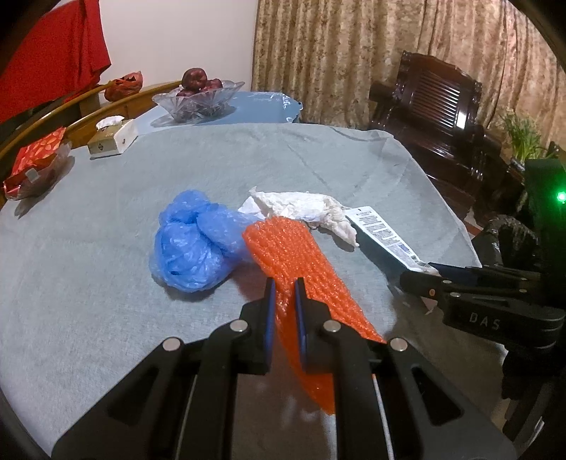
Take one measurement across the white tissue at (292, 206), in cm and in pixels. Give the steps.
Real span ≈ 10.0 cm
Endpoints: (250, 194), (349, 223)
Span in pixels = √((349 − 250)² + (223 − 194)²) = 103 px
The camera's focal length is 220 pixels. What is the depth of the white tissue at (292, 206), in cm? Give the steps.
Distance = focal length × real span / span in pixels = 220 × 10.0 / 103 = 21.4 cm
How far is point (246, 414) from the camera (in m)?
0.100
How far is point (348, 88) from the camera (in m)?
1.632
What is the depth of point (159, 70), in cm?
110.1
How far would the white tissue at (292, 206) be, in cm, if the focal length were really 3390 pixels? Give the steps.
Distance = focal length × real span / span in pixels = 3390 × 10.0 / 103 = 329.1 cm
